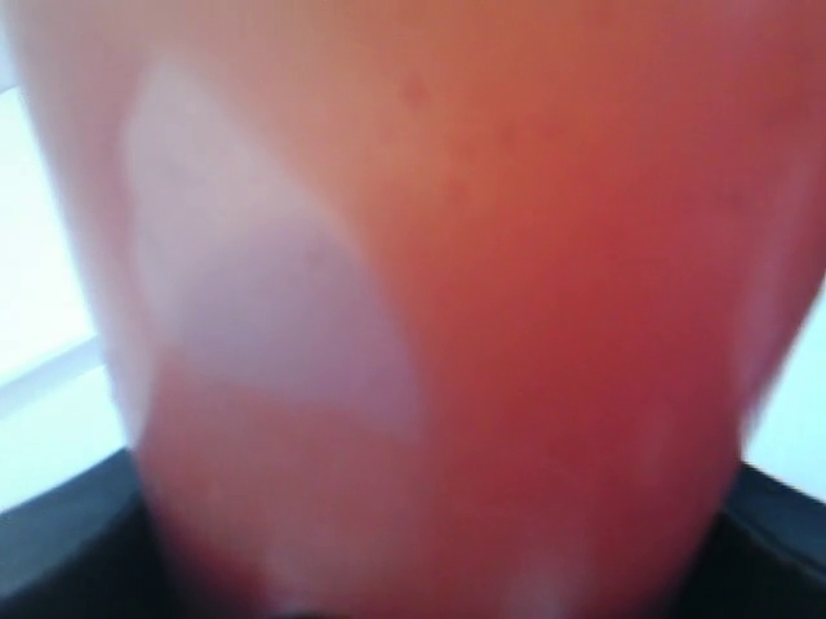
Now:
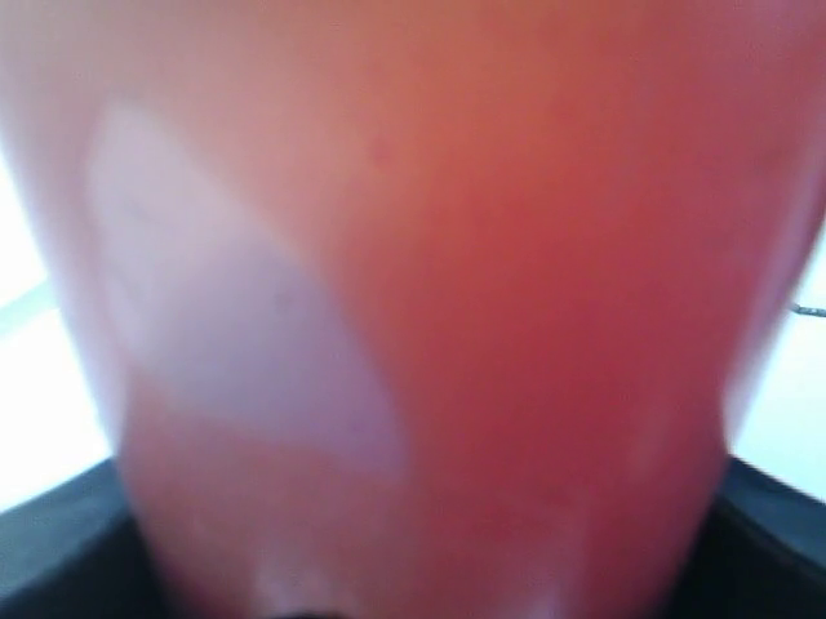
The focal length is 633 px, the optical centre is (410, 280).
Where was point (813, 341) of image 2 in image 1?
out of view
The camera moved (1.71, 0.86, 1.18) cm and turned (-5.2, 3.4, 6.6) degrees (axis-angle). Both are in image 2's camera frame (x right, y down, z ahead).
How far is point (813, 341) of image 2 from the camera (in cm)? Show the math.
Match in image 1: out of view, so can't triangulate
Depth by eye ~ 32.5 cm
